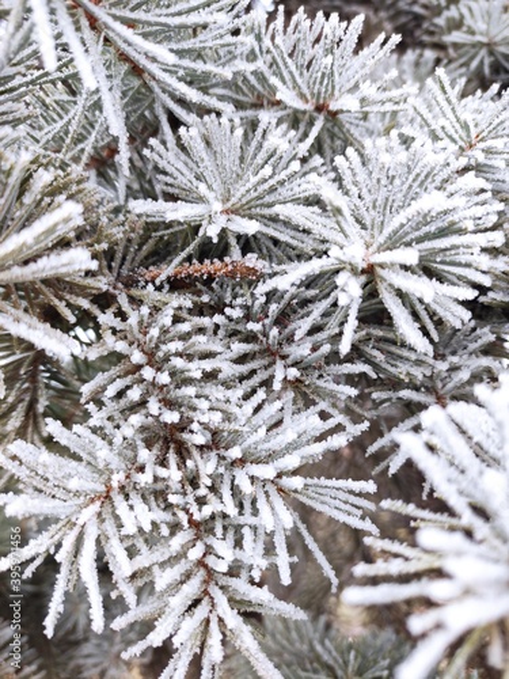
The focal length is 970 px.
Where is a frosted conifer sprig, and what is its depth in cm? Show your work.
Position in the image: (235, 186)
Edge pixels: (133, 201), (315, 190)
Span in pixels = √((315 − 133)² + (201 − 190)²) = 182 px
Real span ≈ 4.8 cm
Distance = focal length × real span ÷ span in pixels = 970 × 4.8 ÷ 182 = 25.6 cm
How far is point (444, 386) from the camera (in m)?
0.267
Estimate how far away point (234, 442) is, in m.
0.243
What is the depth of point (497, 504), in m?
0.175
